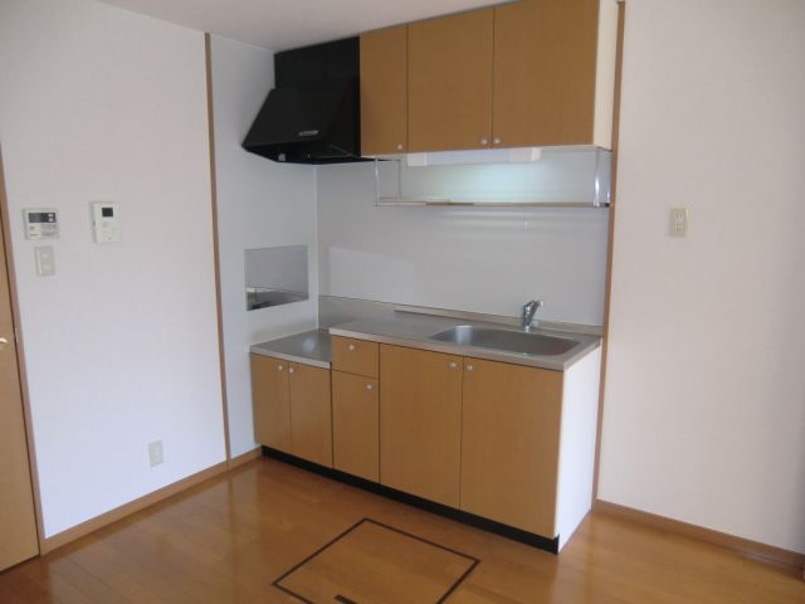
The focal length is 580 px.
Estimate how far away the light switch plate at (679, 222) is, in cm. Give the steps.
Opposite edges: (678, 207), (678, 237)
Actual size ≈ 13.2 cm
Size in the image = 237 − 207 = 30 px
Distance = focal length × actual size / size in the image = 580 × 13.2 / 30 = 255.2 cm
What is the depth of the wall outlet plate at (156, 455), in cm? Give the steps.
Opposite edges: (155, 441), (157, 466)
Actual size ≈ 12.7 cm
Size in the image = √((157 − 155)² + (466 − 441)²) = 25 px
Distance = focal length × actual size / size in the image = 580 × 12.7 / 25 = 294.6 cm
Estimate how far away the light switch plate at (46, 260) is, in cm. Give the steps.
Opposite edges: (43, 245), (46, 276)
Actual size ≈ 13.0 cm
Size in the image = √((46 − 43)² + (276 − 245)²) = 31 px
Distance = focal length × actual size / size in the image = 580 × 13.0 / 31 = 243.2 cm
